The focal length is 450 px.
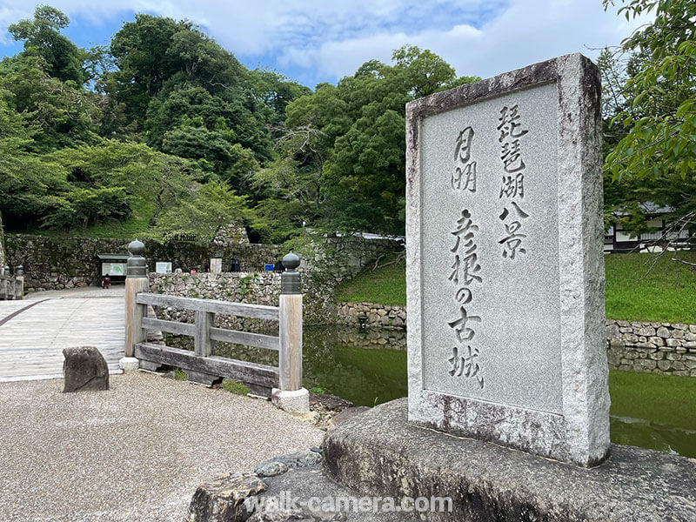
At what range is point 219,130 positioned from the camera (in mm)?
24406

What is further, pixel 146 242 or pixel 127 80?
pixel 127 80

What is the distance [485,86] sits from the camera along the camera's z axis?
223 centimetres

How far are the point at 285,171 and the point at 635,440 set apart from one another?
13457 mm

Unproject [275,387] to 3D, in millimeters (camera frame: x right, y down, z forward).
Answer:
(-742, 1292, 4613)

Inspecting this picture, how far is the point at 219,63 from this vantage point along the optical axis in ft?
91.9

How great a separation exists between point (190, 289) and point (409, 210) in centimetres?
1261

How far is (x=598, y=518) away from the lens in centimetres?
152

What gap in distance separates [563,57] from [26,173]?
57.0 ft

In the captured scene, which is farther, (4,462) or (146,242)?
(146,242)

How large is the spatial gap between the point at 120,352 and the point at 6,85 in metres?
19.3

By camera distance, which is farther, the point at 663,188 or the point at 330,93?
the point at 330,93

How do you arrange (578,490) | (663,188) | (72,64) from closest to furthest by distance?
1. (578,490)
2. (663,188)
3. (72,64)

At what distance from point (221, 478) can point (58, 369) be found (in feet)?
14.9

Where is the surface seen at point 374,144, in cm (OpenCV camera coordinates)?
(85, -374, 1455)

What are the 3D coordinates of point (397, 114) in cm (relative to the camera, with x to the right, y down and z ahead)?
(159, -474, 1461)

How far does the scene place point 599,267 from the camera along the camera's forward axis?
1.92m

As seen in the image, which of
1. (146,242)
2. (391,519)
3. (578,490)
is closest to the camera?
(578,490)

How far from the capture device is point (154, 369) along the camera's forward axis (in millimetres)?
5703

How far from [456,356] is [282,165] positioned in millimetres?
15053

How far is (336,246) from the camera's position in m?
17.0

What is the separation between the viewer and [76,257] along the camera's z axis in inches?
691

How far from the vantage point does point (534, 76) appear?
204cm
